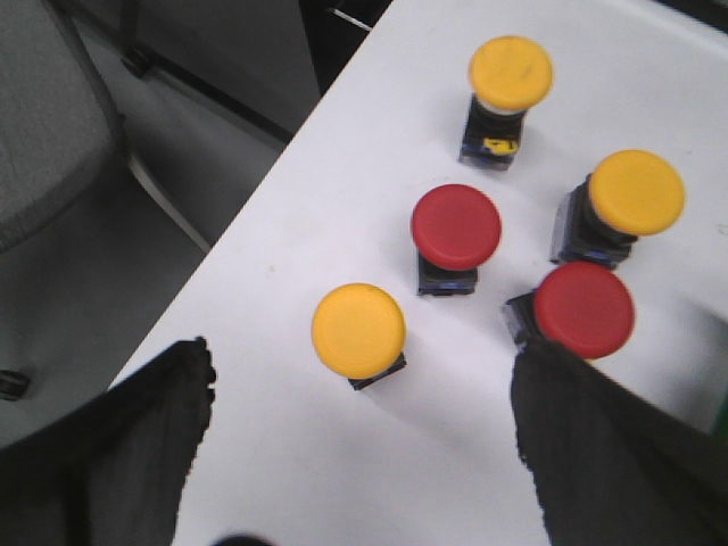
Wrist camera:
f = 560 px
**please estimate depth for point x=145, y=66
Answer in cm. Tell me briefly.**
It's about 117.3 cm away.

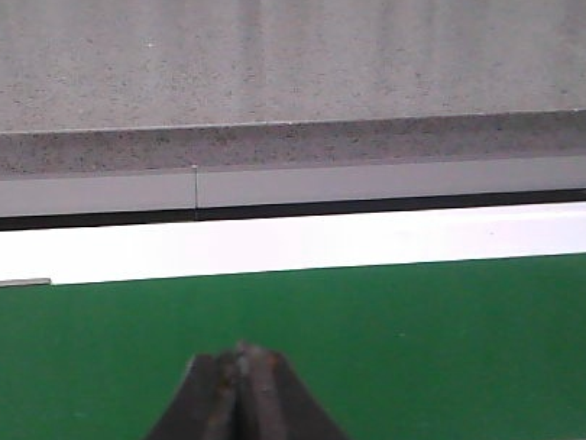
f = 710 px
**please estimate depth for point x=0, y=298
Answer in cm. Tell me briefly.**
It's about 42.7 cm away.

